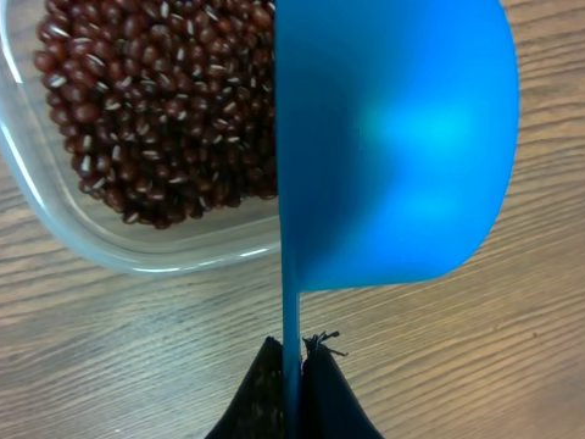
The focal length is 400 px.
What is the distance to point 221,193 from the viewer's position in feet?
0.540

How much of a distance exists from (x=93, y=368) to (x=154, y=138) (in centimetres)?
14.4

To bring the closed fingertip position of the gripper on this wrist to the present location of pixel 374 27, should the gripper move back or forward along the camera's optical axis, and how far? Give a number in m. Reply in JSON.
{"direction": "back", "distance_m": 0.019}

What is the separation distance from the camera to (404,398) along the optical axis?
0.954ft

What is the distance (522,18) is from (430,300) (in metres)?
0.180

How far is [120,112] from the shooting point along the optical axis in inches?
5.60

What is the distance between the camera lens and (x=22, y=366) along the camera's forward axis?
208 mm

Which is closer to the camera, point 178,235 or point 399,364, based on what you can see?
point 178,235

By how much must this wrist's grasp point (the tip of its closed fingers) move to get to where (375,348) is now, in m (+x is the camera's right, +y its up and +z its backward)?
(0.054, -0.053, -0.173)

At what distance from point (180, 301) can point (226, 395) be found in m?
0.073

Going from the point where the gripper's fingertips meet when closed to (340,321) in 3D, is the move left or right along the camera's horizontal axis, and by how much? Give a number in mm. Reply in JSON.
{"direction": "right", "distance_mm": 28}

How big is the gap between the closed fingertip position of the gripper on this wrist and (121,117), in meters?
0.107

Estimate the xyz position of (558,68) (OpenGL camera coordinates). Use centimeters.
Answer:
(16.4, 9.3, -23.5)

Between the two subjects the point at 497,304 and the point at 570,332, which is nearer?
the point at 497,304

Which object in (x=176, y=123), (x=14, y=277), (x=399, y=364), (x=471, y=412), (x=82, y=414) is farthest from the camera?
(x=471, y=412)

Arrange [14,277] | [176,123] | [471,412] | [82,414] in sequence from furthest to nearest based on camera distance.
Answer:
[471,412] → [82,414] → [14,277] → [176,123]

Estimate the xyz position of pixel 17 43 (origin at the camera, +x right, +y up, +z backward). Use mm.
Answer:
(-113, 72, -164)

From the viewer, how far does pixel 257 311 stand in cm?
23.5

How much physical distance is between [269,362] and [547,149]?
256 millimetres

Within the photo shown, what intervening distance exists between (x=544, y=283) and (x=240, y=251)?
0.233 metres

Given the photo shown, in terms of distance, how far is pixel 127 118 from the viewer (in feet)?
0.471

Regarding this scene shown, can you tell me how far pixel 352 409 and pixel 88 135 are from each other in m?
0.125

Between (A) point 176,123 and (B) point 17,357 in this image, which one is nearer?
(A) point 176,123

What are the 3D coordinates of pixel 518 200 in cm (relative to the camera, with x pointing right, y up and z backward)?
(15.2, 1.3, -26.0)

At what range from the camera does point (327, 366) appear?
7.7 centimetres

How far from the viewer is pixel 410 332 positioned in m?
0.272

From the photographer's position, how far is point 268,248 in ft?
0.735
